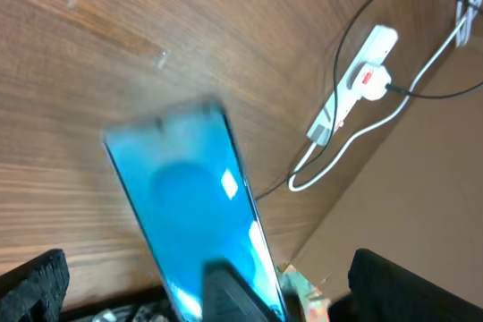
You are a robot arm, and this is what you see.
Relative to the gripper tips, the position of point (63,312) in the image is lower.
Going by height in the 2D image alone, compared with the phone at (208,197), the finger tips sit lower.
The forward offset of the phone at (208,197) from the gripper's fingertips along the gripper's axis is 2.8 inches.
